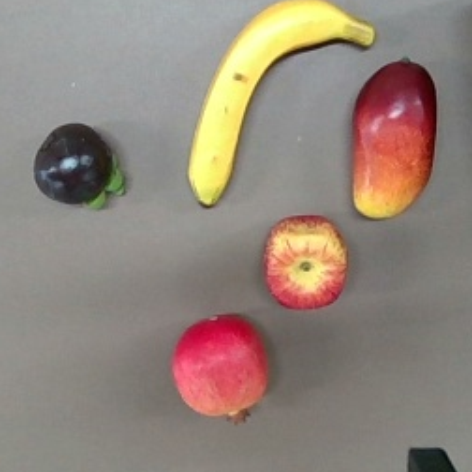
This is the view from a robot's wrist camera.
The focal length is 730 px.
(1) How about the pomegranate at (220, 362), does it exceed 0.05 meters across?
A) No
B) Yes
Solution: B) Yes
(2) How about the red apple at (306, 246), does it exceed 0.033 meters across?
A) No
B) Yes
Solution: B) Yes
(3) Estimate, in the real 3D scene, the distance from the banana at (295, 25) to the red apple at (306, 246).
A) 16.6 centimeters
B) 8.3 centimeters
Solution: A) 16.6 centimeters
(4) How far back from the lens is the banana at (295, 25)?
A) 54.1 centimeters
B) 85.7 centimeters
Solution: A) 54.1 centimeters
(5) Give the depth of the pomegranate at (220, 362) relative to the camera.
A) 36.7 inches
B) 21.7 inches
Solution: B) 21.7 inches
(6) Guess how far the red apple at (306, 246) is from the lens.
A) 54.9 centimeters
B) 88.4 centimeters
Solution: A) 54.9 centimeters
